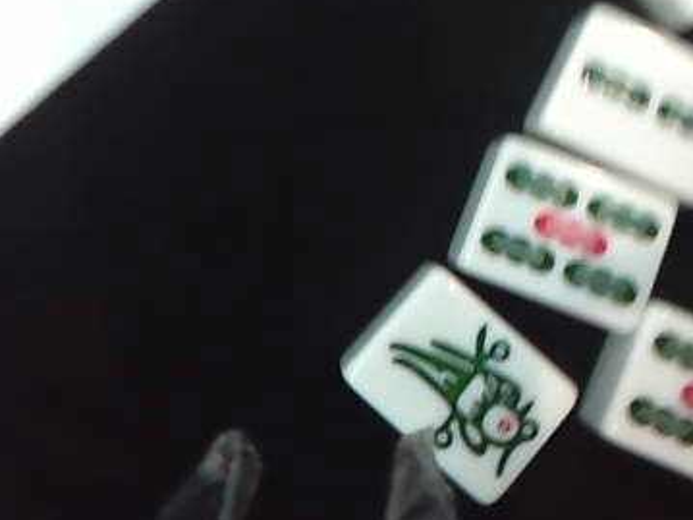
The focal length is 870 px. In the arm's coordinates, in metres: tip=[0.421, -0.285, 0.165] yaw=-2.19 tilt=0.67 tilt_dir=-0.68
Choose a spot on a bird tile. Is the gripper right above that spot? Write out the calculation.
Bird tile: at (460, 383)
Where the gripper would land: (336, 366)
Offset right in the picture ≈ 0.028 m
Offset up in the picture ≈ -0.001 m
Picture right, in the arm's axes = (cos(yaw), sin(yaw)) = (cos(-2.19), sin(-2.19)) = (-0.580, -0.814)
Picture up, in the arm's axes = (-sin(yaw), cos(yaw)) = (0.814, -0.580)
Move = offset right × picture right + offset up × picture up = 0.028 × (-0.580, -0.814) + (-0.001) × (0.814, -0.580) = (-0.017, -0.022) m
Goal = tip + move = (0.421, -0.285) + (-0.017, -0.022) = (0.404, -0.307) m
Length of the move = √((-0.017)² + (-0.022)²) = 0.028 m
Lined up (within 0.02 m)? 0.028 ≥ 0.02, so no
